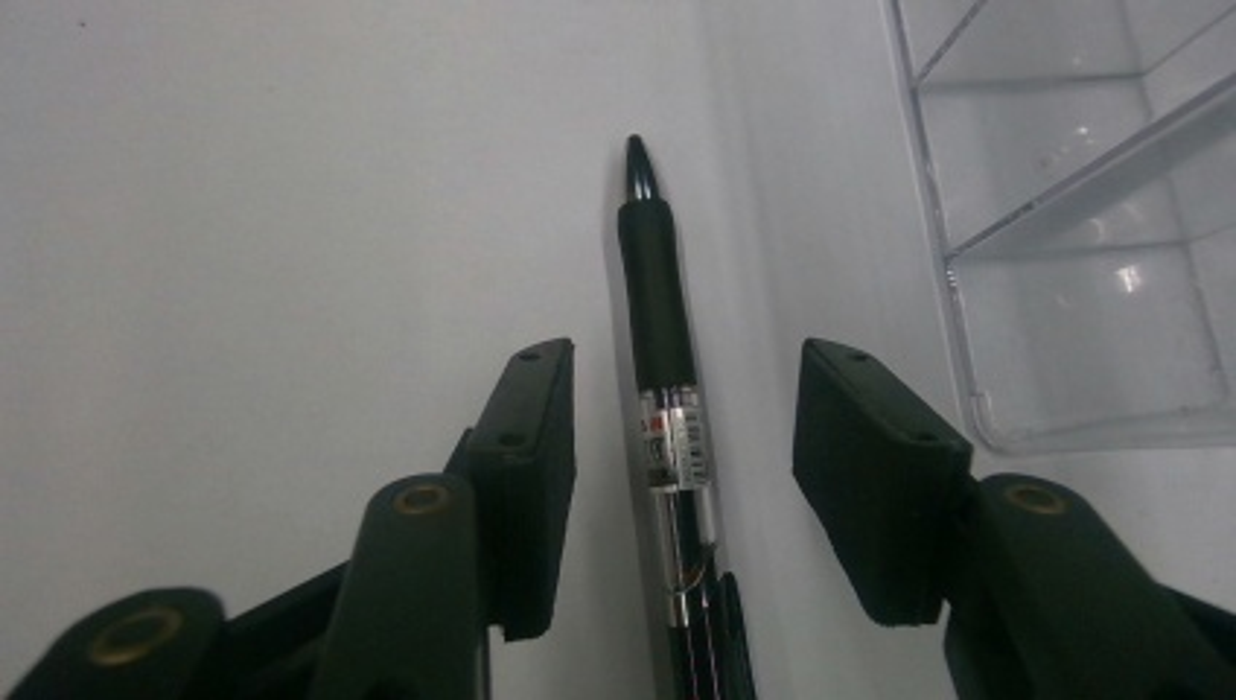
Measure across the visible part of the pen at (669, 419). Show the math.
True size ≈ 1.2 cm
Edge pixels: (642, 424), (705, 414)
Apparent size = √((705 - 642)² + (424 - 414)²) = 64 px
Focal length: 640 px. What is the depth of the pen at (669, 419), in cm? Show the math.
Distance from the camera = focal length × true size / apparent size = 640 × 1.2 / 64 = 12.0 cm
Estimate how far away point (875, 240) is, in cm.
14.0
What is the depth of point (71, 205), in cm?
13.1
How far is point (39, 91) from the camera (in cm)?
13.5
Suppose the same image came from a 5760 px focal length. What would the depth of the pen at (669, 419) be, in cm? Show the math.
Distance from the camera = focal length × true size / apparent size = 5760 × 1.2 / 64 = 108.0 cm
